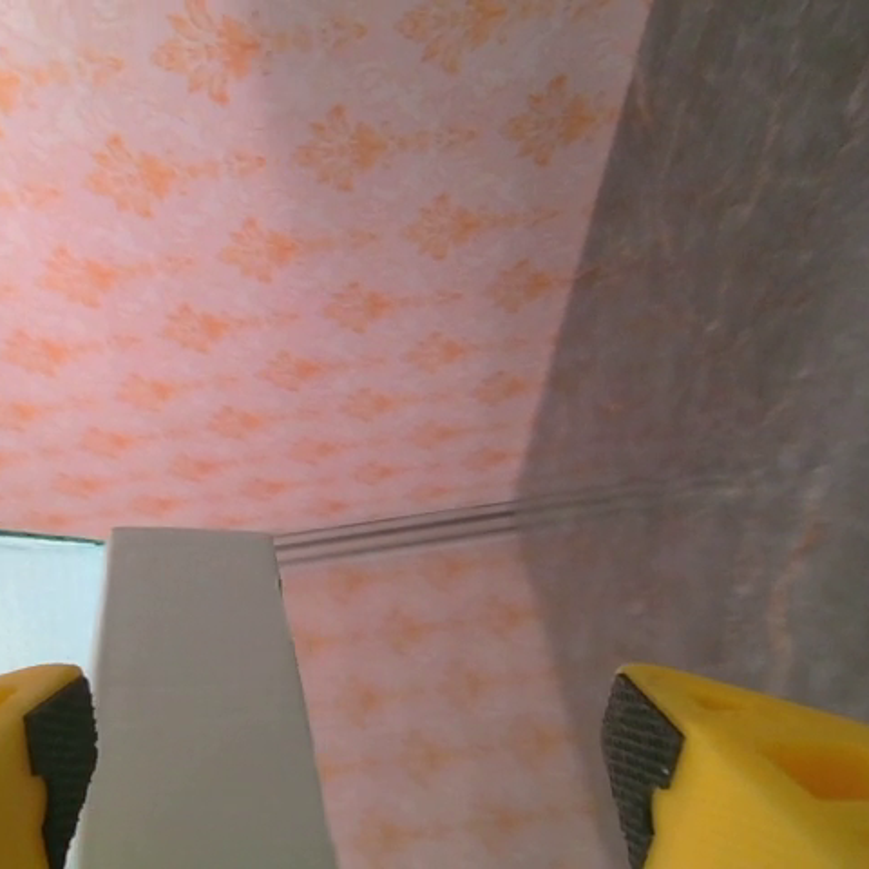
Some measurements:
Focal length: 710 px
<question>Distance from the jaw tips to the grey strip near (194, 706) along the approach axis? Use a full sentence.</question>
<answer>The fingertips would draw level with the grey strip near (194, 706) after a forward move of 0.028 metres.</answer>
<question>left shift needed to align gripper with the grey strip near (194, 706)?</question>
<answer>Yes</answer>
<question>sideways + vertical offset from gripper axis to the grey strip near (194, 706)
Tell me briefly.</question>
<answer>You'd move 0.029 metres left and 0.033 metres down.</answer>
